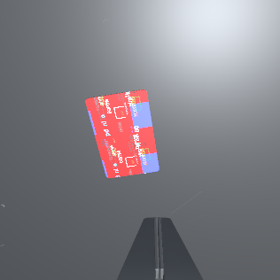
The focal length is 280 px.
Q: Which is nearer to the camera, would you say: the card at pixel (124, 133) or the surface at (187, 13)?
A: It's the surface at (187, 13).
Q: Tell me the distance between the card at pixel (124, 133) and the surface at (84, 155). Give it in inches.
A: About 1.8 in.
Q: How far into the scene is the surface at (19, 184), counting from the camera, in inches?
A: Somewhere near 11.3 in.
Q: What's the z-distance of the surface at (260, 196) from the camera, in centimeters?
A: That's 29.7 cm.
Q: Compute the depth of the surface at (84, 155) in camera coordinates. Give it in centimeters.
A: I'd say 27.1 cm.
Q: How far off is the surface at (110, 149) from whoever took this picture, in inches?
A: It's about 10.5 in away.
